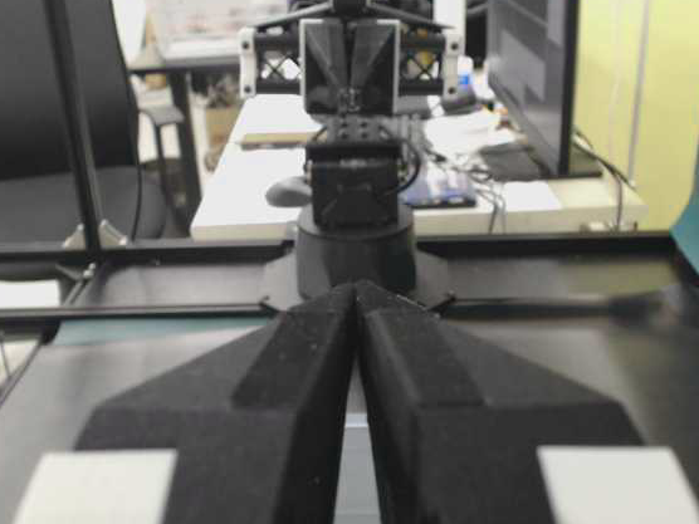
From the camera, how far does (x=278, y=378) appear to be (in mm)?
95

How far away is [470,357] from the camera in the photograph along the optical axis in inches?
4.07

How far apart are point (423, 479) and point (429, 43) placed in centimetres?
55.0

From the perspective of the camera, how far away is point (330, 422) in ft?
0.38

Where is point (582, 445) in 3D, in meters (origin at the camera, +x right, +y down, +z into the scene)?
(0.023, 0.018, 0.079)

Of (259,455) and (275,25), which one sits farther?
(275,25)

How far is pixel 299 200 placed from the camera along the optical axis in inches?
45.11

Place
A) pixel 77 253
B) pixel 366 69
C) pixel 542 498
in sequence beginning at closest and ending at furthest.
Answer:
pixel 542 498
pixel 366 69
pixel 77 253

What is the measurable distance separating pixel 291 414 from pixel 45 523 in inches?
0.99

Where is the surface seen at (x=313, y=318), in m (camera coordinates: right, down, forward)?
(-0.006, 0.009, 0.126)

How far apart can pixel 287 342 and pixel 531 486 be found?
0.142 ft

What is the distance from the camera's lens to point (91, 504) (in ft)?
0.25

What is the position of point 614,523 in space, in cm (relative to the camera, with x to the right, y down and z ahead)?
(2.5, 2.5, 7.7)

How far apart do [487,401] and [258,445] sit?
25 mm

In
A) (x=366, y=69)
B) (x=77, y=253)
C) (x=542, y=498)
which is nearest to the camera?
(x=542, y=498)

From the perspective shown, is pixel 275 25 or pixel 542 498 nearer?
pixel 542 498

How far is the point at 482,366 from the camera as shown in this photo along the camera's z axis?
10.0 centimetres

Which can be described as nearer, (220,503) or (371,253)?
(220,503)

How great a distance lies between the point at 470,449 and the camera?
79 millimetres

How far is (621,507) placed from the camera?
7.7 centimetres

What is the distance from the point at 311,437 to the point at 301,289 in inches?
26.68

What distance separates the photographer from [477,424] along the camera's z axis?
0.08m

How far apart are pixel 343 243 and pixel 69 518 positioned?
63.0 centimetres
